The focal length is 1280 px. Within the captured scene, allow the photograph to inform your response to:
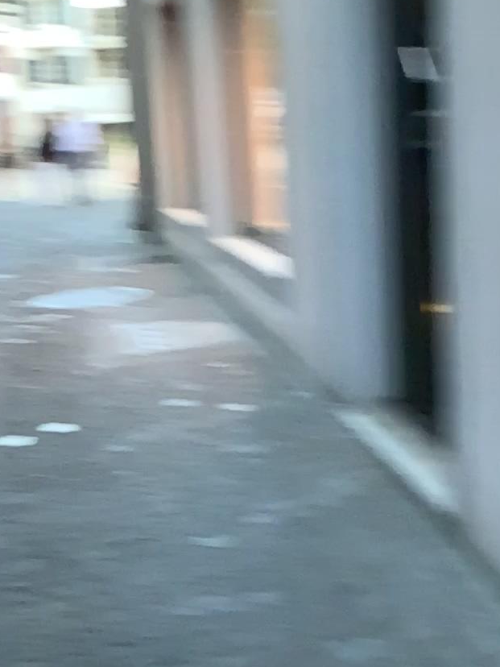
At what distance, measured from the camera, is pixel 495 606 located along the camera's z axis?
290cm

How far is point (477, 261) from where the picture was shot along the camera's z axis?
243 centimetres

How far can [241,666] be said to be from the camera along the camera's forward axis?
2.72 metres

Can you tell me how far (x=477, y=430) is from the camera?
2511 millimetres

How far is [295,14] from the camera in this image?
4.45 meters

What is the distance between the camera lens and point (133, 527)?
365 centimetres

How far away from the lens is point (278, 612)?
9.79 ft

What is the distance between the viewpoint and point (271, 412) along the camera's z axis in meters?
4.81
